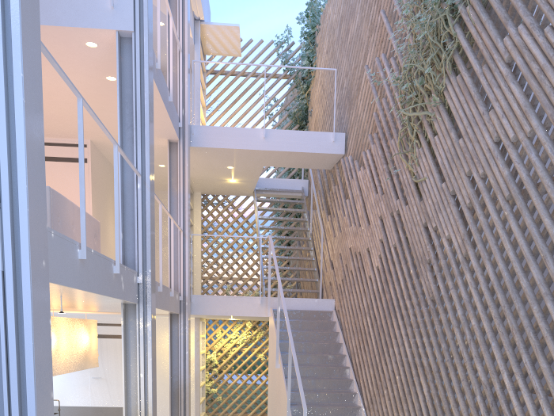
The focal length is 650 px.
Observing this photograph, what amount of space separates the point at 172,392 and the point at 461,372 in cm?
306

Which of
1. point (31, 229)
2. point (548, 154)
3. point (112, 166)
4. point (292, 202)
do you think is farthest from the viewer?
point (292, 202)

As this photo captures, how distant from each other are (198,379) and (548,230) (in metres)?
4.74

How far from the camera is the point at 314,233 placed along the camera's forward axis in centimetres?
676

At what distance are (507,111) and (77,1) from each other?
86.5 inches

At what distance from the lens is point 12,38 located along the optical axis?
1.81 metres

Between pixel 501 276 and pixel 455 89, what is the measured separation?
3.28 feet

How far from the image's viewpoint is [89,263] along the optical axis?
2589 millimetres

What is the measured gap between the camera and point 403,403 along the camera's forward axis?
3.62m

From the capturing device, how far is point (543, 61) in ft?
8.48

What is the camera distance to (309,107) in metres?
7.75

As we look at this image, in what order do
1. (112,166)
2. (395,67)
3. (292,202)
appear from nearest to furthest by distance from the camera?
(395,67)
(112,166)
(292,202)

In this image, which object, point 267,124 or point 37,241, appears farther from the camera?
point 267,124

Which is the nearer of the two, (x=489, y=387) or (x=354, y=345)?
(x=489, y=387)

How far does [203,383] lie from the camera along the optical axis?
688cm

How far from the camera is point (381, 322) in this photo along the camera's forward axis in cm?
427

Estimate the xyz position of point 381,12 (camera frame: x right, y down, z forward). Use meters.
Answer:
(0.69, -1.18, 4.85)

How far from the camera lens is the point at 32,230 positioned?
1.76m

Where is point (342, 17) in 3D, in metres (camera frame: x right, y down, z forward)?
(0.57, -1.50, 6.36)

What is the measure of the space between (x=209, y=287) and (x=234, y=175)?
142 centimetres

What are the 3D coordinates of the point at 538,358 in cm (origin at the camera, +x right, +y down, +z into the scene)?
(94, 51, 226)

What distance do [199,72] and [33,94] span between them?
519 centimetres

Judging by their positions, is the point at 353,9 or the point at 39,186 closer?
the point at 39,186
